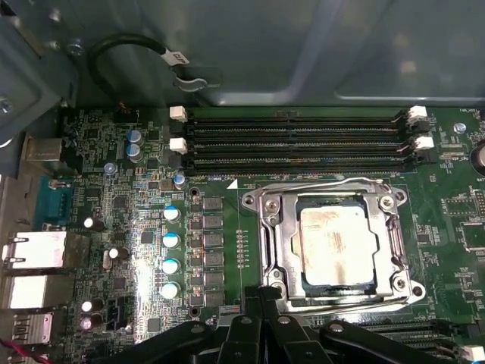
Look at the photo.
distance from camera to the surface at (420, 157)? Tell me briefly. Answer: The surface at (420, 157) is at a depth of 17.8 centimetres.
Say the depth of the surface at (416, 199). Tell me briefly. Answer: The surface at (416, 199) is at a depth of 18.7 centimetres.
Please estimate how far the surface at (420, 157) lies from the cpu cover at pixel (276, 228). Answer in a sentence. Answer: The segment joining the surface at (420, 157) and the cpu cover at pixel (276, 228) has a length of 9.6 centimetres.
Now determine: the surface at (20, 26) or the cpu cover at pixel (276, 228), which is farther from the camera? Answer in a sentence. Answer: Of the surface at (20, 26) and the cpu cover at pixel (276, 228), the one with the larger depth is the cpu cover at pixel (276, 228).
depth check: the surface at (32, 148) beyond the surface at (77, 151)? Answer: no
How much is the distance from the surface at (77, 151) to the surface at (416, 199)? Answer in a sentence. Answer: The surface at (416, 199) lies at a distance from the surface at (77, 151) of about 21.0 centimetres.
